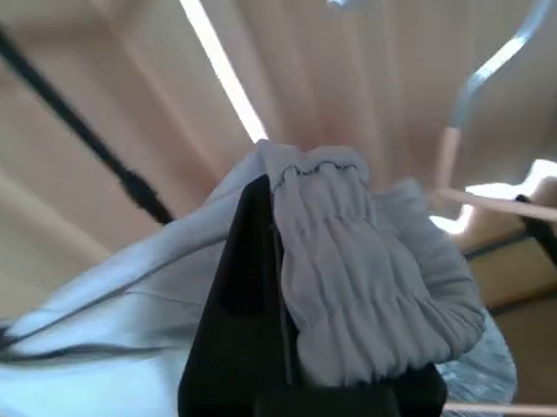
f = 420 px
### What's the distance to the spot at pixel (x=134, y=124) from the camera position?
27in

### What's the distance to the spot at pixel (x=388, y=144) from the camera position?
36in

### What's the distance to the spot at pixel (x=525, y=180) from the camera position?
47in

### What's the distance to the spot at pixel (x=332, y=122) from the camera position?
32in

